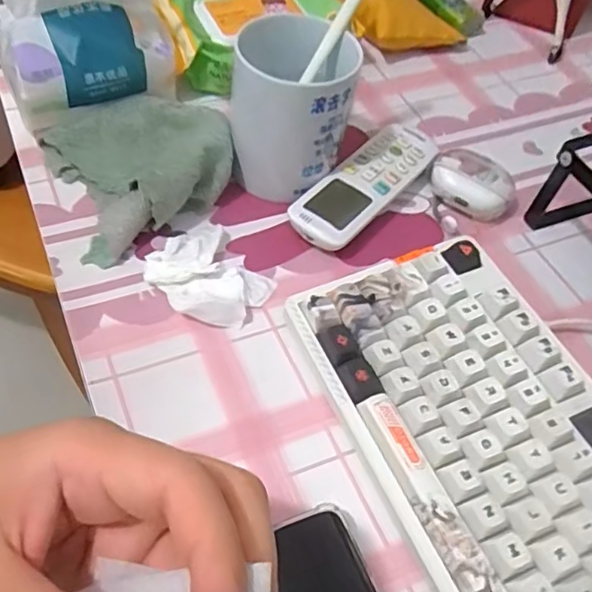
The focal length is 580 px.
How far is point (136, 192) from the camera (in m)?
0.390
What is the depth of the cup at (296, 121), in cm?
40.4
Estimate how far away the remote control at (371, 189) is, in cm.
42.2
